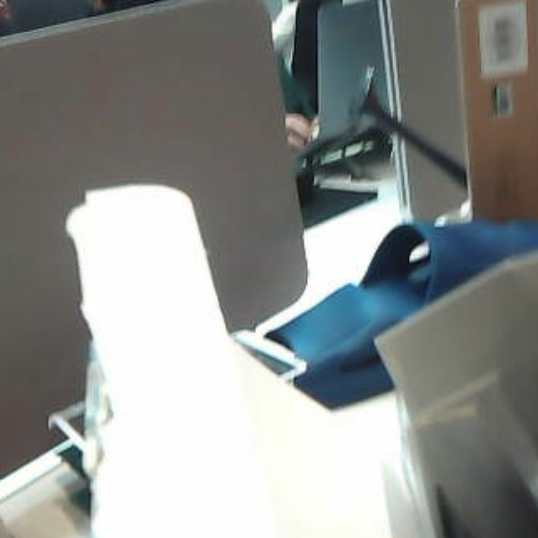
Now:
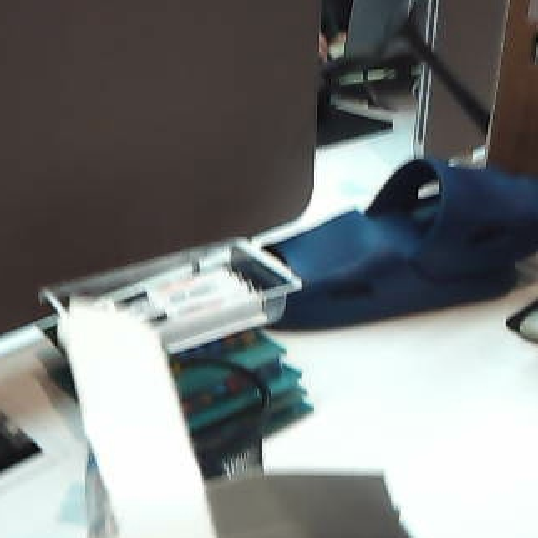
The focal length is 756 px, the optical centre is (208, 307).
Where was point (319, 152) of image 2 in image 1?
[309, 234]
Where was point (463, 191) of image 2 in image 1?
[452, 248]
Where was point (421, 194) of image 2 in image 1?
[413, 258]
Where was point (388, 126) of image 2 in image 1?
[373, 195]
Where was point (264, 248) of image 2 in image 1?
[266, 336]
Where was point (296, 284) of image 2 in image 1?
[301, 367]
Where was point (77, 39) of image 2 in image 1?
[52, 169]
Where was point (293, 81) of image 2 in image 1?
[268, 171]
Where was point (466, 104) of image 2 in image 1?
[442, 164]
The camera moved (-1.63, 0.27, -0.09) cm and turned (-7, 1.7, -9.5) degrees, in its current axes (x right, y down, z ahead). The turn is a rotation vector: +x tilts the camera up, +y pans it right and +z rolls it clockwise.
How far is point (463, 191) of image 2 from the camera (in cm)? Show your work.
In image 1: (452, 248)
Lens distortion: small
With the camera's turn undone = (452, 248) rotated by (7, -1.7, 9.5) degrees = (445, 195)
Shift in x = 445 - 463 = -18 px
Pixels from centre = 445 - 208 = 237 px
Depth = (focal length * move right - pixels from centre * move ahead) / shift = (756 * (-1.63) - 237 * (-0.09)) / (-18) = (-1232.28 - (-21.33)) / (-18) = -1210.95 / (-18) = 67.3 cm
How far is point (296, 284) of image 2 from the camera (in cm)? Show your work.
In image 1: (301, 367)
Lens distortion: small
With the camera's turn undone = (301, 367) rotated by (7, -1.7, 9.5) degrees = (275, 287)
Shift in x = 275 - 296 = -21 px
Pixels from centre = 275 - 208 = 67 px
Depth = (focal length * move right - pixels from centre * move ahead) / shift = (756 * (-1.63) - 67 * (-0.09)) / (-21) = (-1232.28 - (-6.03)) / (-21) = -1226.25 / (-21) = 58.4 cm
